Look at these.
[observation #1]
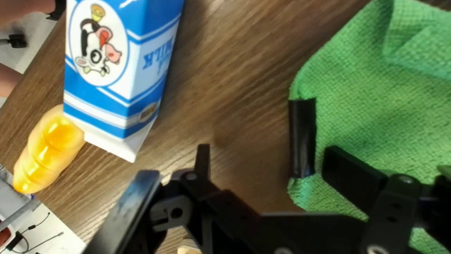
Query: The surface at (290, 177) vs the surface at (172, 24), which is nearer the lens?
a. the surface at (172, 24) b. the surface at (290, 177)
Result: a
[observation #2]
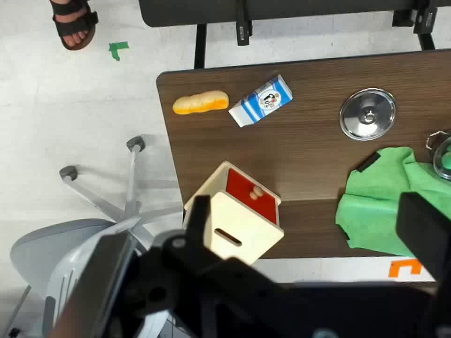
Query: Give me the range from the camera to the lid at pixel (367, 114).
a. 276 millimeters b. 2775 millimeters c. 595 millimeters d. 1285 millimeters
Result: c
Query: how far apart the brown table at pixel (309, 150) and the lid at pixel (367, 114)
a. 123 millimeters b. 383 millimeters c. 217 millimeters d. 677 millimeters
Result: a
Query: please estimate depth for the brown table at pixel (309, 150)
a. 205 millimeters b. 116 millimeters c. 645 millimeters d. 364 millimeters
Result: c
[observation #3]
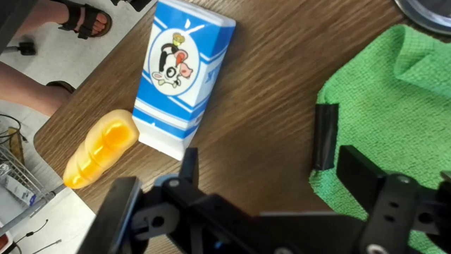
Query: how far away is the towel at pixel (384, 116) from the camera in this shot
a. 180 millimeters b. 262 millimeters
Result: a
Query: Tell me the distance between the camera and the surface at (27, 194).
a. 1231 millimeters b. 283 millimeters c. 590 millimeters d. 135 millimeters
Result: a
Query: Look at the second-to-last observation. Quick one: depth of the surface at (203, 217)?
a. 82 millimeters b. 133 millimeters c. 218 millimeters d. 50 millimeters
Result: b
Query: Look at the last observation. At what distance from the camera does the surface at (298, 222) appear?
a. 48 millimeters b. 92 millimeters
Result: b
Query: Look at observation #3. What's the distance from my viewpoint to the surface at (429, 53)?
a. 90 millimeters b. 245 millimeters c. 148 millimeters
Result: c
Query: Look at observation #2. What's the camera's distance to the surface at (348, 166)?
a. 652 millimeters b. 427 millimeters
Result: a
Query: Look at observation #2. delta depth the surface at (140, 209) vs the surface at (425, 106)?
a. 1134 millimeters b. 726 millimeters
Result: a
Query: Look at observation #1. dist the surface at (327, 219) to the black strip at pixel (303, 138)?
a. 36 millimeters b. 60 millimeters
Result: b
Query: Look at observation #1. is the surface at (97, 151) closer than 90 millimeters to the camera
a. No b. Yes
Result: a
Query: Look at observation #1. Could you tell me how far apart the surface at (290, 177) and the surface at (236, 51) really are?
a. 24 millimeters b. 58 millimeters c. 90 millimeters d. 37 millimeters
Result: c
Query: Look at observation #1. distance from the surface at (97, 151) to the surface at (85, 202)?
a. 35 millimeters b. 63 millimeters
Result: b
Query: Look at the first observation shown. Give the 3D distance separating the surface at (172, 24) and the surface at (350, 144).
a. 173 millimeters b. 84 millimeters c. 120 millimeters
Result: c
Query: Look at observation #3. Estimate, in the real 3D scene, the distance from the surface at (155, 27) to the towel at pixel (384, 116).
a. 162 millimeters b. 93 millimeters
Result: a
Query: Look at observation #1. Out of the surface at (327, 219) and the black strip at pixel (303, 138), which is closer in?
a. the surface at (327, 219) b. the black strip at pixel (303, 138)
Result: a
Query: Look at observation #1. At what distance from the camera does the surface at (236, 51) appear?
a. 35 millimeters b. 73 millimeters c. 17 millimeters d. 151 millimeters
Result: d
